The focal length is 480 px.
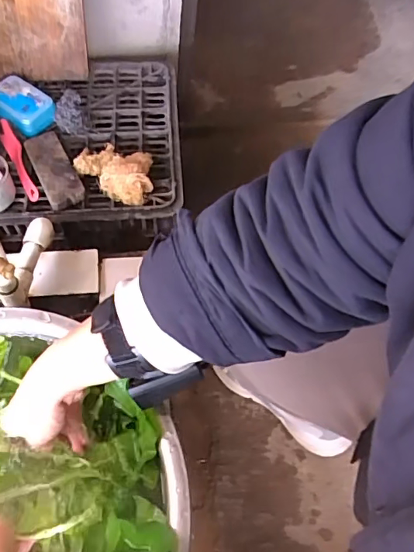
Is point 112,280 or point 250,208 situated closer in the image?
point 250,208

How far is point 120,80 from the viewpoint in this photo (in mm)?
891

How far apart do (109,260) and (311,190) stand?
1.497 feet

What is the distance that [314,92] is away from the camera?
52.07 inches

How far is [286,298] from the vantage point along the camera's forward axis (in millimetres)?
324

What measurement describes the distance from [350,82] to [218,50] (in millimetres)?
368

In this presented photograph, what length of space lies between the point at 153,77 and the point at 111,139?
7.31 inches

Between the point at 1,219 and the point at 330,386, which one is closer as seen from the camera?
the point at 330,386

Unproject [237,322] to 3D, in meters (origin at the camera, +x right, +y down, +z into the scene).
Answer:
(0.019, 0.032, 0.343)

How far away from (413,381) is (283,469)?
65.5 cm

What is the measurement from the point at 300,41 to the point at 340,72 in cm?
15.8

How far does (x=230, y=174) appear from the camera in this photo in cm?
120.2

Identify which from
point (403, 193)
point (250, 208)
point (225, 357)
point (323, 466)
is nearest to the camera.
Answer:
point (403, 193)

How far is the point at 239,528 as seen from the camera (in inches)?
30.54

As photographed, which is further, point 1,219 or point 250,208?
point 1,219

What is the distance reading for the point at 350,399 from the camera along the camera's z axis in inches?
17.30

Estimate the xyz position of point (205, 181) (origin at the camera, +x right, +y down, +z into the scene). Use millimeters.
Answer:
(-9, -230, 1172)

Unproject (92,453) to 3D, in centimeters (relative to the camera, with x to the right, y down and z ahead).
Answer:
(-11.9, 18.2, 48.6)

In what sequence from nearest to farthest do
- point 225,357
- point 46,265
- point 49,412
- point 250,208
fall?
1. point 250,208
2. point 225,357
3. point 49,412
4. point 46,265

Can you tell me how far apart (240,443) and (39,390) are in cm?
50.6

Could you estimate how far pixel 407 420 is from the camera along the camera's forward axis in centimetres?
23.3

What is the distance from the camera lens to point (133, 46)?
1.014m

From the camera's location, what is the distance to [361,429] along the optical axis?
0.452 m
